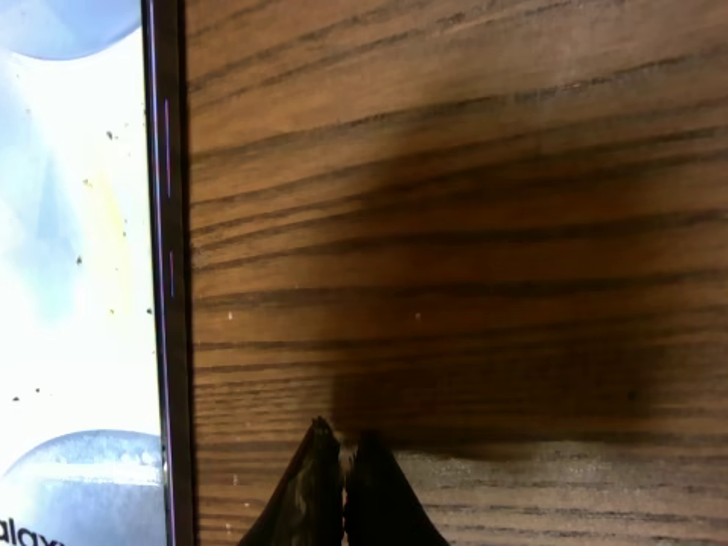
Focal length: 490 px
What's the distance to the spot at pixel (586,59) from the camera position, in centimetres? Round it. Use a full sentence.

Along the camera's viewing axis, the spot at pixel (586,59) is 8 centimetres out.

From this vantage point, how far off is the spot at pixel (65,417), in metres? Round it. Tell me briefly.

The depth of the spot at pixel (65,417) is 0.12 metres.

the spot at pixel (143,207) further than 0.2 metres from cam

No

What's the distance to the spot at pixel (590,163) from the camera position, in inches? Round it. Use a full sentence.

The spot at pixel (590,163) is at a depth of 3 inches.

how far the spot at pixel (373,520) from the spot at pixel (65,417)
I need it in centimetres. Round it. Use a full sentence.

As the crow flies, the spot at pixel (373,520) to the spot at pixel (65,417) is 9 centimetres.

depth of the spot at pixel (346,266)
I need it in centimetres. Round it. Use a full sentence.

The camera is separated from the spot at pixel (346,266) by 10 centimetres.

